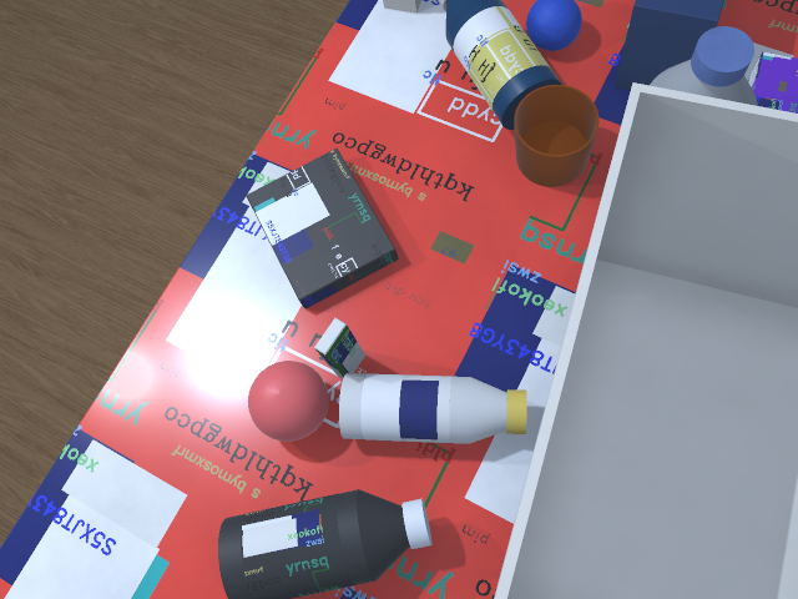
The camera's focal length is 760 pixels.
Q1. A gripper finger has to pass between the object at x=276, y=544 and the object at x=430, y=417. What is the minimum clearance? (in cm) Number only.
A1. 3

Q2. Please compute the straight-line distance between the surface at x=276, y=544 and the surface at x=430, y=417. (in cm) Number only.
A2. 13

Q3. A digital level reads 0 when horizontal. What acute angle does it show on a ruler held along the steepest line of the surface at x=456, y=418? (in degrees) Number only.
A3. 26

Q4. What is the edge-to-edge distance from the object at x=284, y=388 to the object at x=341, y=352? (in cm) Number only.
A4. 1

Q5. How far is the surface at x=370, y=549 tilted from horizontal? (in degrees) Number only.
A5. 40

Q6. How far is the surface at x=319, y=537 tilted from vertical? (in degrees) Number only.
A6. 86

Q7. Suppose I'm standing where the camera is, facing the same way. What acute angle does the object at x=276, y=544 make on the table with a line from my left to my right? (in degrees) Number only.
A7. 11

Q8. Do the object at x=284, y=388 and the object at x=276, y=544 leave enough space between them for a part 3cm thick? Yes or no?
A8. yes

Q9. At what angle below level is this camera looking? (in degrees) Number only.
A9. 69

